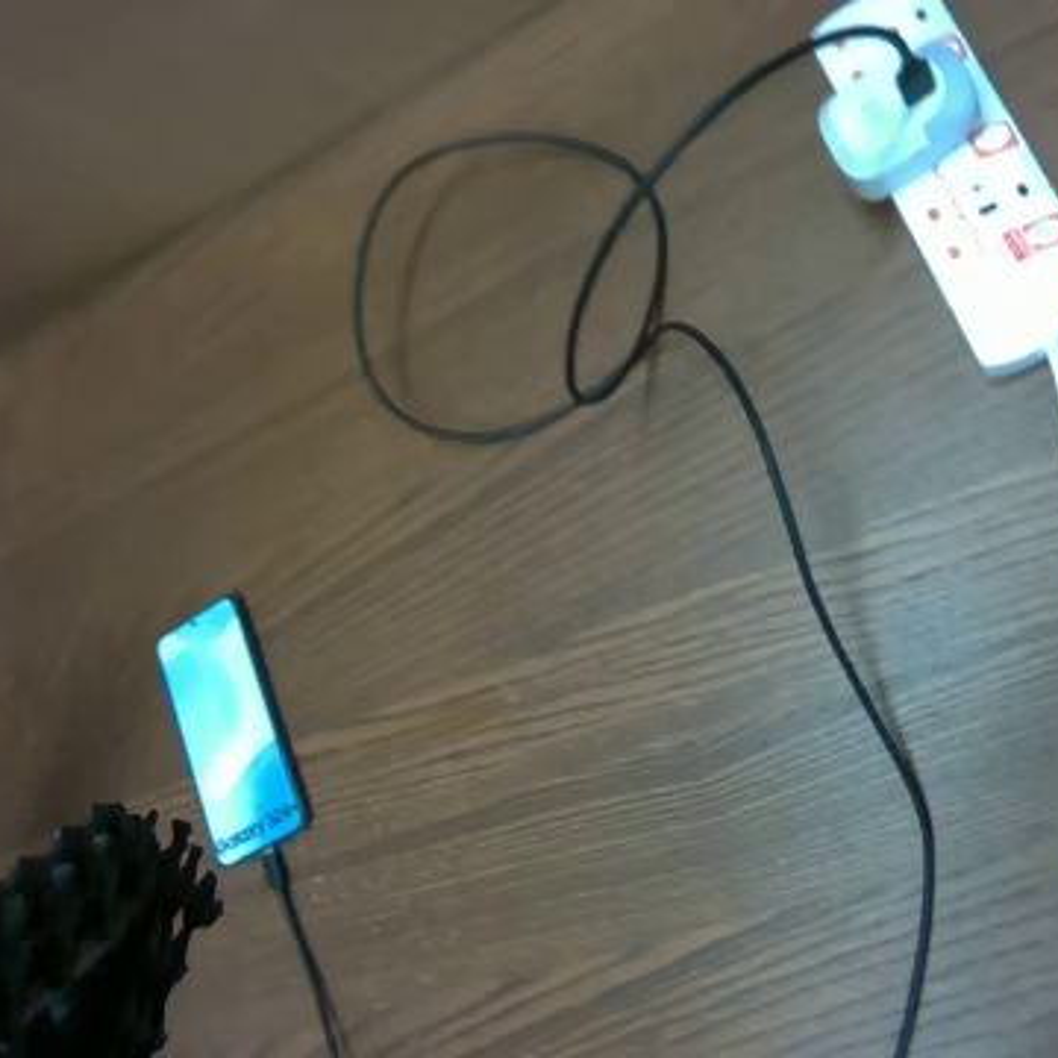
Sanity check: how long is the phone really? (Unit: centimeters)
15.4 centimeters
